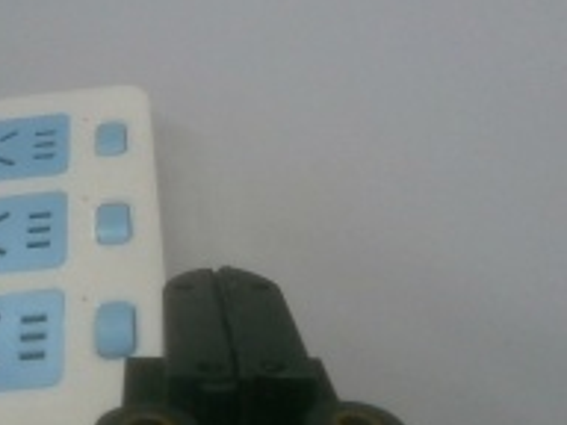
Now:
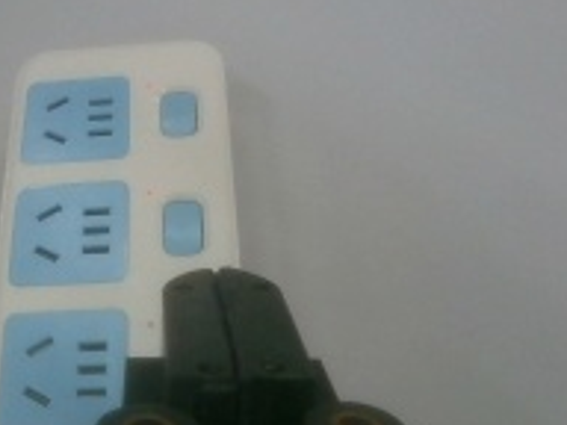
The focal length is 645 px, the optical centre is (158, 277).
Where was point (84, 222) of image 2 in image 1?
[28, 224]
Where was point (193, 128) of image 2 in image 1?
[123, 149]
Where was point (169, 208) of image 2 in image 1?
[102, 209]
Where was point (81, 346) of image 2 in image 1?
[23, 319]
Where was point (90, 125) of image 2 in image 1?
[35, 150]
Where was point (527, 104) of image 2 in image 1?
[410, 130]
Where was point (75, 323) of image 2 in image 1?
[19, 301]
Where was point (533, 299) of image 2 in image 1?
[423, 280]
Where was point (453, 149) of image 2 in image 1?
[350, 167]
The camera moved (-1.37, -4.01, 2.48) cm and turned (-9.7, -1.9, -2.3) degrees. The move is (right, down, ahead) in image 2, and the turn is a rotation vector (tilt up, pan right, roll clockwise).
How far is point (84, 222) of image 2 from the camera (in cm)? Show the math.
Match in image 1: (28, 224)
Lens distortion: small
With the camera's turn undone = (28, 224) rotated by (9.7, 1.9, 2.3) degrees = (51, 107)
Shift in y = 107 - 222 = -115 px
Pixels from centre = 107 - 277 = -170 px
Depth = (focal length * move down - pixels from centre * move ahead) / shift = (645 * (-4.01) - (-170) * 2.48) / (-115) = (-2586.45 - (-421.6)) / (-115) = -2164.85 / (-115) = 18.8 cm
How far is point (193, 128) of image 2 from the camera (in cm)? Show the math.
Match in image 1: (123, 149)
Lens distortion: small
With the camera's turn undone = (123, 149) rotated by (9.7, 1.9, 2.3) degrees = (151, 30)
Shift in y = 30 - 128 = -98 px
Pixels from centre = 30 - 277 = -247 px
Depth = (focal length * move down - pixels from centre * move ahead) / shift = (645 * (-4.01) - (-247) * 2.48) / (-98) = (-2586.45 - (-612.56)) / (-98) = -1973.89 / (-98) = 20.1 cm
